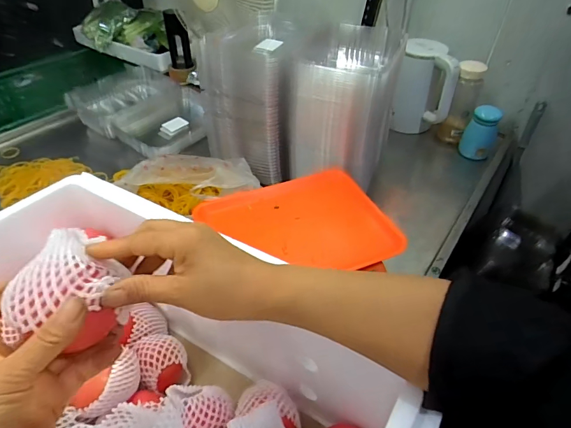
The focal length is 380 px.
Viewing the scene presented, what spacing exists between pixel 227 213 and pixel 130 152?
0.52m

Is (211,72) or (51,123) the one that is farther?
(51,123)

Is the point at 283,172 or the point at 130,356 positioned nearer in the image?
the point at 130,356

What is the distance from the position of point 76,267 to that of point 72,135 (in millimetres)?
998

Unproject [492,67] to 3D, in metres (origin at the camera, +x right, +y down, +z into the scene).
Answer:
(0.652, -0.461, 1.167)

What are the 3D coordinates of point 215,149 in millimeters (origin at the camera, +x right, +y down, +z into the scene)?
(-161, -147, 870)

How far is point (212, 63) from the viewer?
73.0cm

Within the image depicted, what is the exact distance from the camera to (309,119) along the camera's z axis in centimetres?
71.0

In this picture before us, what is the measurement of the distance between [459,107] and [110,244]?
41.06 inches

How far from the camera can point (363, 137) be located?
0.71 m

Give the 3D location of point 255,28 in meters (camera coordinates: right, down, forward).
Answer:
(-0.069, -0.440, 0.895)

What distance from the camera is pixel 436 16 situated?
111.1 cm

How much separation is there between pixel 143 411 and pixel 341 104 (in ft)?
1.79

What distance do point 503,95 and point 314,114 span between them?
800 millimetres

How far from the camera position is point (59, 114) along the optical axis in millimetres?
1156

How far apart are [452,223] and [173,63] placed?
109.1 centimetres

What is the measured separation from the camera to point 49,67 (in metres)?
1.59

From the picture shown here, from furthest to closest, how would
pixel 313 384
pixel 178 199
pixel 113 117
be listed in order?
pixel 113 117, pixel 178 199, pixel 313 384

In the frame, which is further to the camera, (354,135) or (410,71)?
(410,71)

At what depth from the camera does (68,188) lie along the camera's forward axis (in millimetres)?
481

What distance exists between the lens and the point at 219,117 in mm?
798

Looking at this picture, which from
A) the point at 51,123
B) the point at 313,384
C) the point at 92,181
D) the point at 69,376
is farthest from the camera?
the point at 51,123

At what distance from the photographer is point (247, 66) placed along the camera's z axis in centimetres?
69.1
